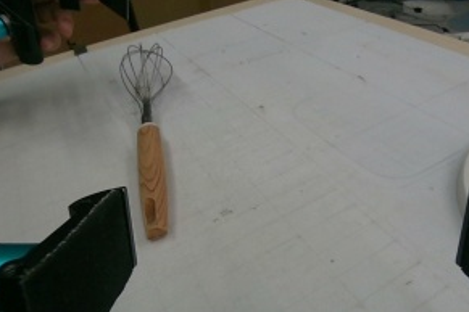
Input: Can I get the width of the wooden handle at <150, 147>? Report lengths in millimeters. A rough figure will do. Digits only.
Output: 19
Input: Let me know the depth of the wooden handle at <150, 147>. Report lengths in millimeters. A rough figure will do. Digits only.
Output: 288
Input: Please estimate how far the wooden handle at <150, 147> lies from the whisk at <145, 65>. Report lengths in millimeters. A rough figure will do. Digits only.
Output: 229
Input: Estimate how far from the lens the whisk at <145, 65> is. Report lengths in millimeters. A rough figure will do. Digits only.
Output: 466
